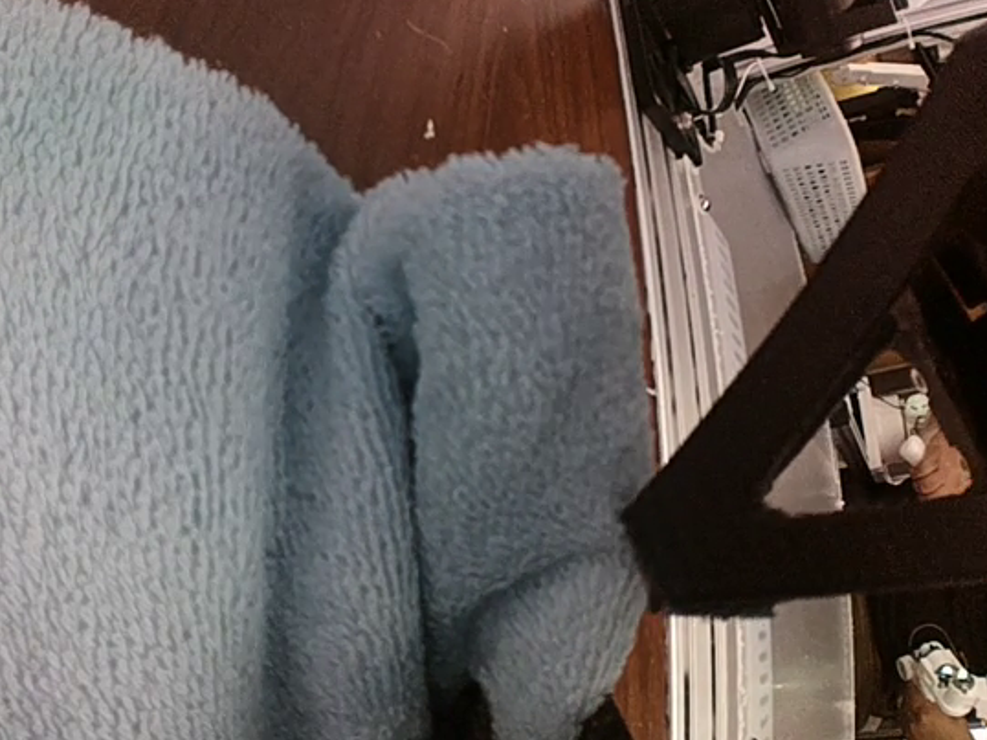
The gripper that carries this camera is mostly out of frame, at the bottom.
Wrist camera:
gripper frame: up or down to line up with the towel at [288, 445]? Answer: up
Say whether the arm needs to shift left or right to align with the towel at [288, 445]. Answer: left
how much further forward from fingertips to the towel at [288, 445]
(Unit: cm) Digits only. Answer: 0.6
